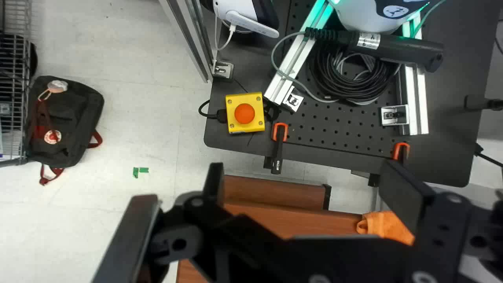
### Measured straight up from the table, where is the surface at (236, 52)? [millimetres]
0

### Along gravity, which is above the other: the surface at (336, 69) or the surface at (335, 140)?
surface at (336, 69)

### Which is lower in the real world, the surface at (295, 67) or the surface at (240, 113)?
surface at (295, 67)

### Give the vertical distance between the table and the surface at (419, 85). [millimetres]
54

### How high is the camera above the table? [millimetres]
627

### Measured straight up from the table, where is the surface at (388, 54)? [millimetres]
71

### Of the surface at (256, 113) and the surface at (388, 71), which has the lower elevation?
surface at (388, 71)

